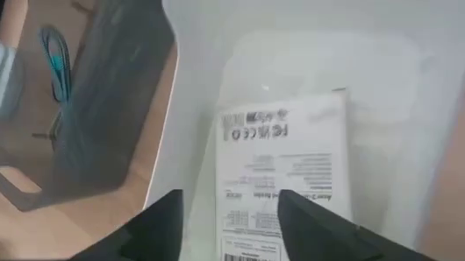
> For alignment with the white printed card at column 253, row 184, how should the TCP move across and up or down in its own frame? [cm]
Right 2.0 centimeters, down 2.4 centimeters
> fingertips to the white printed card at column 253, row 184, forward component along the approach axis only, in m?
Around 0.067 meters
